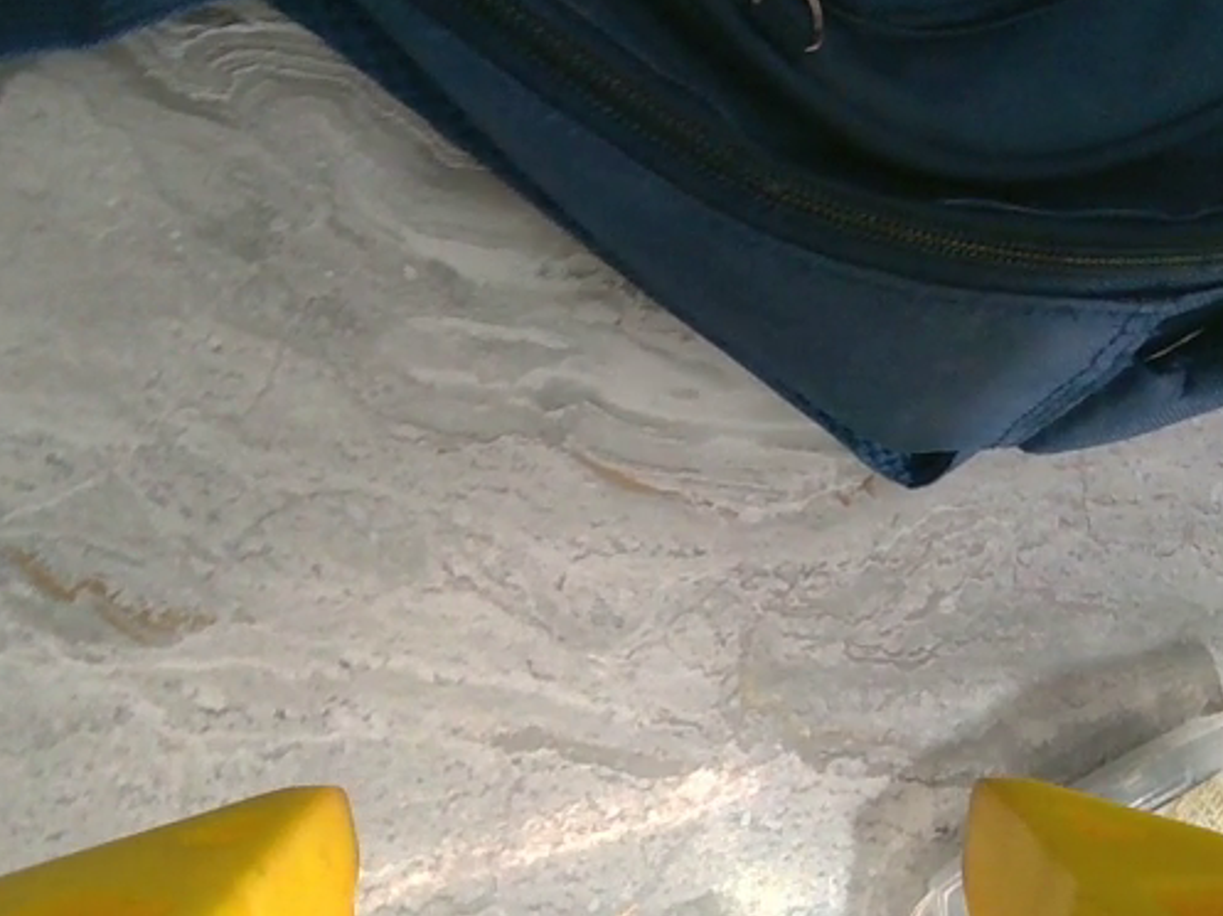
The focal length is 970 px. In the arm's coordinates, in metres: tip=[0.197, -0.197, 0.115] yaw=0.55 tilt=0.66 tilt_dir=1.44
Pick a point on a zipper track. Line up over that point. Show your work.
Zipper track: at (611, 92)
Where the gripper would land: (420, 681)
Error right in the picture ≈ 0.013 m
Error up in the picture ≈ 0.093 m
Picture right, in the arm's axes = (cos(yaw), sin(yaw)) = (cos(0.55), sin(0.55)) = (0.853, 0.523)
Picture up, in the arm's axes = (-sin(yaw), cos(yaw)) = (-0.523, 0.853)
Move = error right × picture right + error up × picture up = 0.013 × (0.853, 0.523) + 0.093 × (-0.523, 0.853) = (-0.038, 0.086) m
New position = tip + move = (0.197, -0.197) + (-0.038, 0.086) = (0.159, -0.111) m
Length of the move = √((-0.038)² + 0.086²) = 0.094 m
Already lined up (within 0.02 m)? 0.094 ≥ 0.02, so no
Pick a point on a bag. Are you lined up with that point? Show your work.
Bag: at (1037, 166)
Where the gripper would land: (420, 681)
Error right in the picture ≈ 0.092 m
Error up in the picture ≈ 0.093 m
Picture right, in the arm's axes = (cos(yaw), sin(yaw)) = (cos(0.55), sin(0.55)) = (0.853, 0.523)
Picture up, in the arm's axes = (-sin(yaw), cos(yaw)) = (-0.523, 0.853)
Move = error right × picture right + error up × picture up = 0.092 × (0.853, 0.523) + 0.093 × (-0.523, 0.853) = (0.030, 0.127) m
New position = tip + move = (0.197, -0.197) + (0.030, 0.127) = (0.227, -0.070) m
Length of the move = √(0.030² + 0.127²) = 0.130 m
Lined up (within 0.02 m)? 0.130 ≥ 0.02, so no
